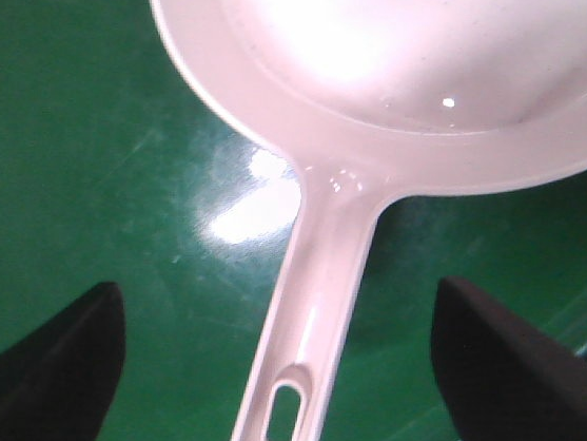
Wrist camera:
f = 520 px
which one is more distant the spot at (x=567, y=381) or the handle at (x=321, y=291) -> the handle at (x=321, y=291)
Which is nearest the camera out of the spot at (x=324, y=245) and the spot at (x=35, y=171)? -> the spot at (x=324, y=245)
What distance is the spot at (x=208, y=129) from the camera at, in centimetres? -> 26.5 cm
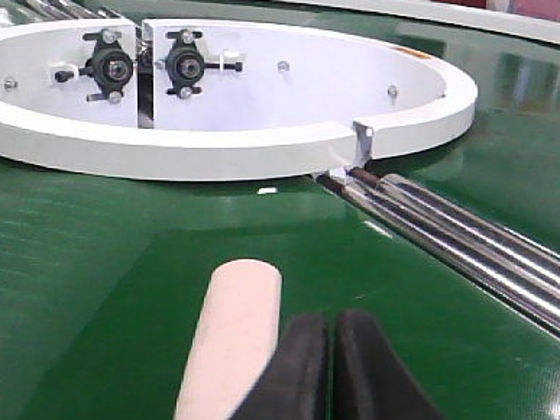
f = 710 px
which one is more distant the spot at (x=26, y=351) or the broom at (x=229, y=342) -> the spot at (x=26, y=351)
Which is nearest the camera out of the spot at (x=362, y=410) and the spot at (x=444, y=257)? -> the spot at (x=362, y=410)
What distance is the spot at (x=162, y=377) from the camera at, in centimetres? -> 39.2 cm
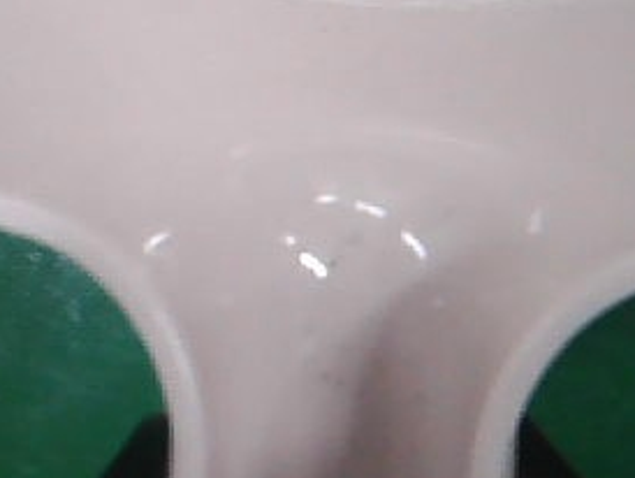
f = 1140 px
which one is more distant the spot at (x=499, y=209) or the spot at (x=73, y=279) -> the spot at (x=73, y=279)
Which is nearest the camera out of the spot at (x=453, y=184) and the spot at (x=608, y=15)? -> the spot at (x=453, y=184)
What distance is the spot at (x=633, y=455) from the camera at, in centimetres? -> 18.2 cm
